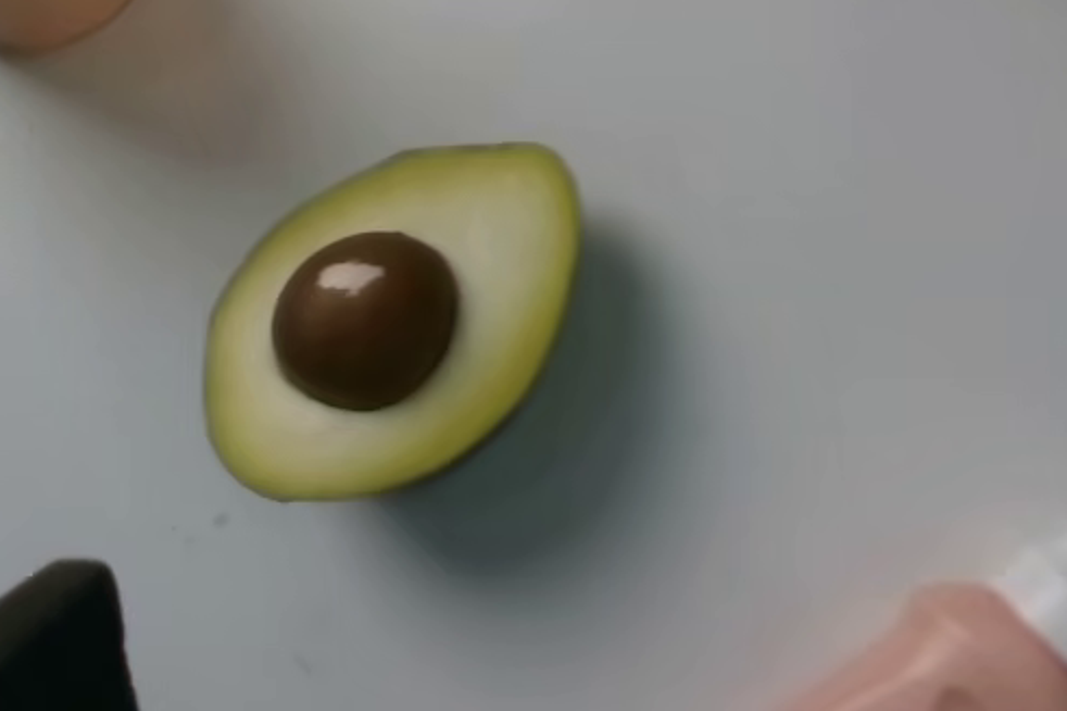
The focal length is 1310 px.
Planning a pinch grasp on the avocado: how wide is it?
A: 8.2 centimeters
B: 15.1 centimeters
A

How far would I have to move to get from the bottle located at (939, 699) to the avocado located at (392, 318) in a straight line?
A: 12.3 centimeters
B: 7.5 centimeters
A

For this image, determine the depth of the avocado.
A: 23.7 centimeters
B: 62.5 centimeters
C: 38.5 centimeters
A

